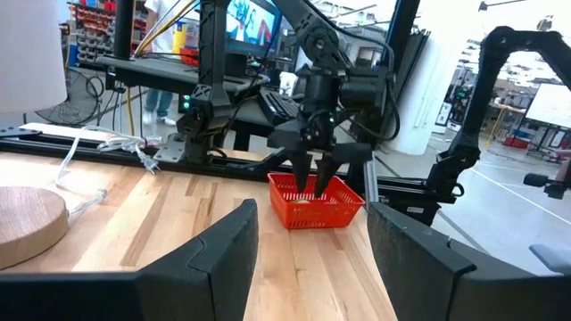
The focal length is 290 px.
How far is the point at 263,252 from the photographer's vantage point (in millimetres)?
415

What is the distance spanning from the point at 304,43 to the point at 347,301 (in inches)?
14.78

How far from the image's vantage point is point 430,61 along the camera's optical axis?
3.716m

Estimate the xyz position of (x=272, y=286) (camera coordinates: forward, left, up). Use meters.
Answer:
(0.358, 0.019, -0.153)

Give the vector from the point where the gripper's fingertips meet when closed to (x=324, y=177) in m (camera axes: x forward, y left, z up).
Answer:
(0.379, -0.051, -0.006)

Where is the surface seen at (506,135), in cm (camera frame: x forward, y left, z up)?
(478.3, -365.3, 45.8)

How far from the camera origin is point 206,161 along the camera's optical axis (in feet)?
2.031

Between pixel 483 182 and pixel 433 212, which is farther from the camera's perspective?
pixel 483 182

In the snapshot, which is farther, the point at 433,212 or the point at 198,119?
the point at 433,212

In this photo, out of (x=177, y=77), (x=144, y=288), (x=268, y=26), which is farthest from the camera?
(x=268, y=26)

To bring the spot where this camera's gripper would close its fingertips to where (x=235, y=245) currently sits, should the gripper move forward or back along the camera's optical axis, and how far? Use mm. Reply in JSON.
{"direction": "back", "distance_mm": 35}

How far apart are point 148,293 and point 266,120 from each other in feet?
2.960

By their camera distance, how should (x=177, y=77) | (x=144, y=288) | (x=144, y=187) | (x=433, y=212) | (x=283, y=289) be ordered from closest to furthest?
(x=144, y=288) → (x=283, y=289) → (x=144, y=187) → (x=433, y=212) → (x=177, y=77)

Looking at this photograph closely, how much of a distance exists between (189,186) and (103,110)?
318.3 centimetres

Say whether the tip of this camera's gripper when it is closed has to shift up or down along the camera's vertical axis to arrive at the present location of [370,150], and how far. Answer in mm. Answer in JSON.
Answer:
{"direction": "up", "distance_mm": 39}

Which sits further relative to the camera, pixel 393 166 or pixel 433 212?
pixel 393 166

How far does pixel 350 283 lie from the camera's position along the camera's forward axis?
0.390 meters

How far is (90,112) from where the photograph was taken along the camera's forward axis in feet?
9.843

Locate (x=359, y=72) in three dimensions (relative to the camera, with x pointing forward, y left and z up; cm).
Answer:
(44.3, -11.1, 13.9)

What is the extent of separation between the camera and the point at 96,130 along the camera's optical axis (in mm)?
645

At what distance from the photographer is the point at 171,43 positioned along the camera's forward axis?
4.245 ft

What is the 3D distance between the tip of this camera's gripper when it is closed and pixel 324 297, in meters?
0.292

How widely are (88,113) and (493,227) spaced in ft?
13.537

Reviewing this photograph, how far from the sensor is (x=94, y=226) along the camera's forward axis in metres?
0.393

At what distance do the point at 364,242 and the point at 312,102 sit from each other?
0.251 m

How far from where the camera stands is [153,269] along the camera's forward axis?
5.9cm

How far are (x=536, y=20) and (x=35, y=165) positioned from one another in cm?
561.9
